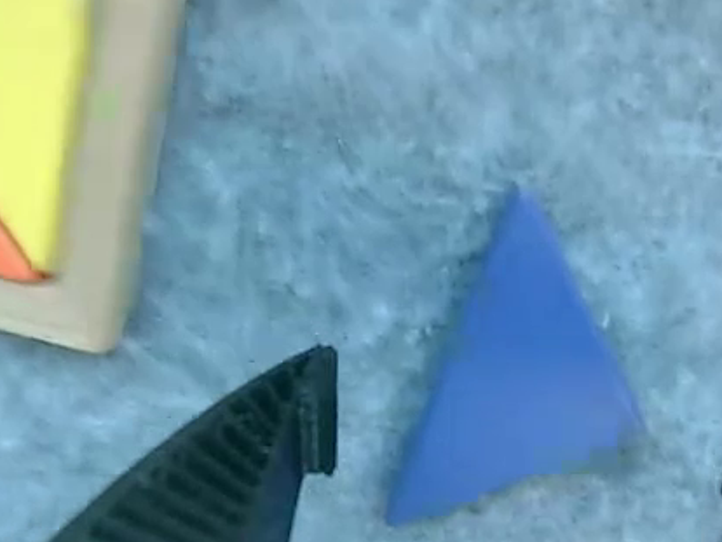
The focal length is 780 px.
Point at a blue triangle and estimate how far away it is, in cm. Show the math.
Position in the image: (531, 398)
Endpoints: (446, 353), (639, 428)
Apparent size = sqrt((639 - 446)^2 + (428 - 353)^2) = 207 px
Actual size: about 3.4 cm
Depth = focal length * actual size / apparent size = 780 * 3.4 / 207 = 12.8 cm
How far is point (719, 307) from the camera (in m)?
0.13
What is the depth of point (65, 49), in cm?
12.2
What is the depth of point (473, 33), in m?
0.12
